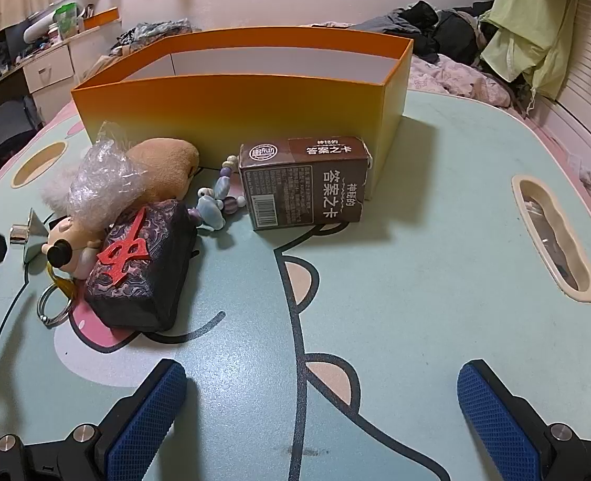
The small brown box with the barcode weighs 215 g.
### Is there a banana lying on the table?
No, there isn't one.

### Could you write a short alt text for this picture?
A robot gripper faces a pale blue-green cartoon-patterned table holding an open orange box, a small brown box and a cluster of trinkets.

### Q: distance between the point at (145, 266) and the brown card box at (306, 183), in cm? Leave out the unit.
7.6

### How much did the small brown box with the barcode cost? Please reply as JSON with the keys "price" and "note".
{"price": null, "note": "The photo doesn't show what the box cost, so I can't tell."}

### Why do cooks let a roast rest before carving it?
Resting helps the meat hold on to its juices so that less runs out when it is cut.

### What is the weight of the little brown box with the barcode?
The little brown box weighs 215 g.

